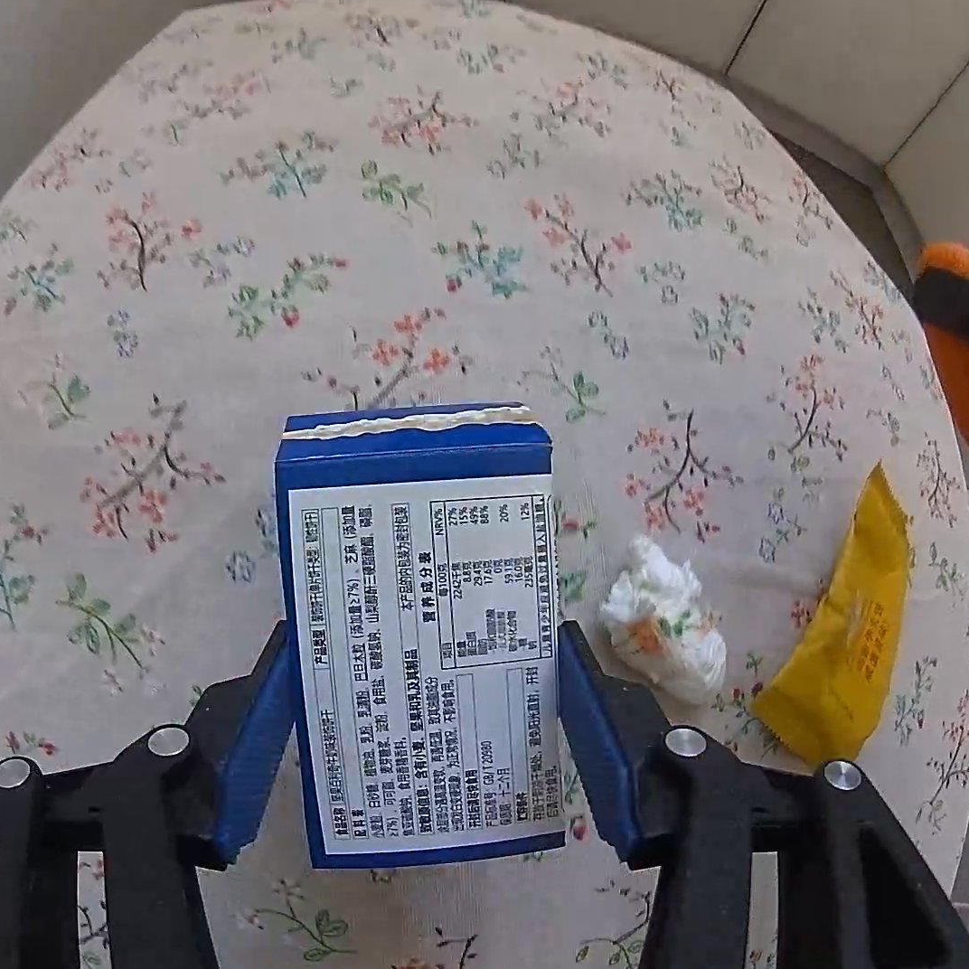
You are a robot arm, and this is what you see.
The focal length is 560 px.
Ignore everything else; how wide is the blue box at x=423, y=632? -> Approx. 5.3 cm
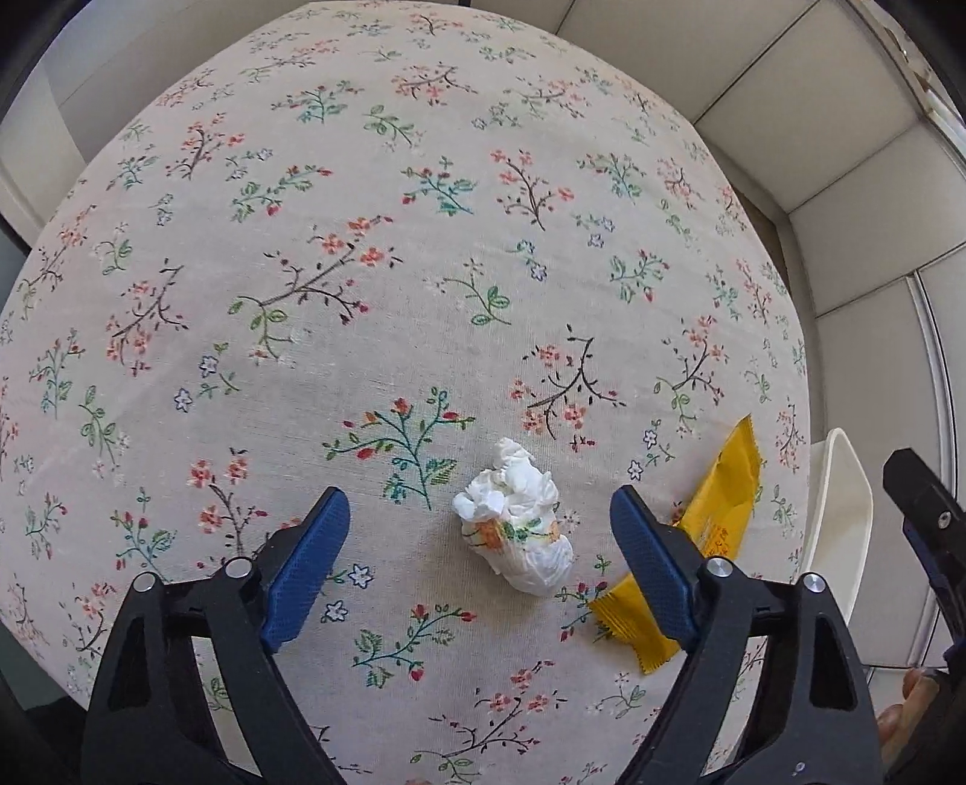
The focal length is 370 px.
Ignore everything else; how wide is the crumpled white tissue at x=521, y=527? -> Approx. 3.6 cm
